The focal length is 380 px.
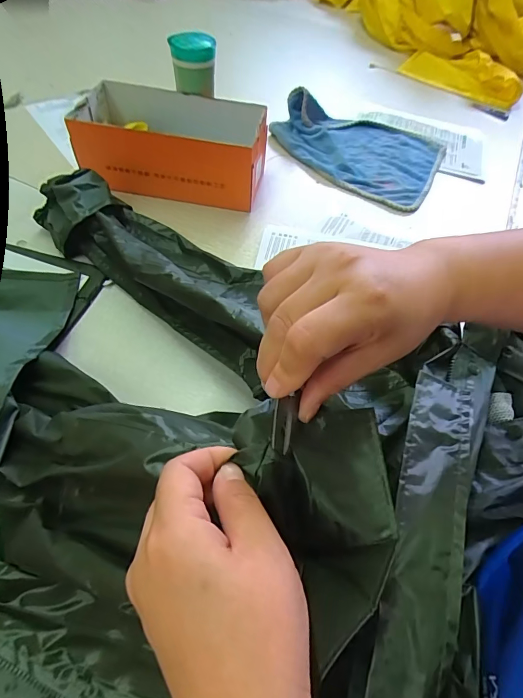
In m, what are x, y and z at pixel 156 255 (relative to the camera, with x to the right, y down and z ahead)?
(-0.140, -0.124, 0.511)

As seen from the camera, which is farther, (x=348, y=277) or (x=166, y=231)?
(x=166, y=231)

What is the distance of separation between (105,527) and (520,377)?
44.6 centimetres

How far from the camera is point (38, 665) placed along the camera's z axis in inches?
10.97

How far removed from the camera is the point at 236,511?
0.175m

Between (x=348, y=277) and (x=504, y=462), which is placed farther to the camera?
(x=504, y=462)

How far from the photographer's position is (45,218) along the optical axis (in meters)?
0.580

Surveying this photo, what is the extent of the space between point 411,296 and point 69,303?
467 millimetres

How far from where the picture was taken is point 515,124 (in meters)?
1.100

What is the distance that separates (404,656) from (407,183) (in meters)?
0.793

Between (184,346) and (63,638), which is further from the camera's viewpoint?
(184,346)

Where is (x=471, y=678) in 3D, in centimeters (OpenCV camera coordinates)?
(15.3, 23.9, 28.0)

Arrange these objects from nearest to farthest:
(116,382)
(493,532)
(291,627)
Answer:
(291,627) → (493,532) → (116,382)

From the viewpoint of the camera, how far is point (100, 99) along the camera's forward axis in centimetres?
64.4

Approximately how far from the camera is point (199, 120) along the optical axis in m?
0.694

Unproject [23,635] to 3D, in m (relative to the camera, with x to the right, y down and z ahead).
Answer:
(-0.176, 0.211, 0.284)

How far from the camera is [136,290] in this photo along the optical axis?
1.746ft

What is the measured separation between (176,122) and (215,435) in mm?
665

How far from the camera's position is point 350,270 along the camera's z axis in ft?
0.621

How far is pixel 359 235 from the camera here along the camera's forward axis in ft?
2.165

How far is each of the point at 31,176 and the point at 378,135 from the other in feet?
2.396

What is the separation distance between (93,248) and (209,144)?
9.05 inches

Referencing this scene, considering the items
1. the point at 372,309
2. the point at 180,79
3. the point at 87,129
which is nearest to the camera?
the point at 372,309
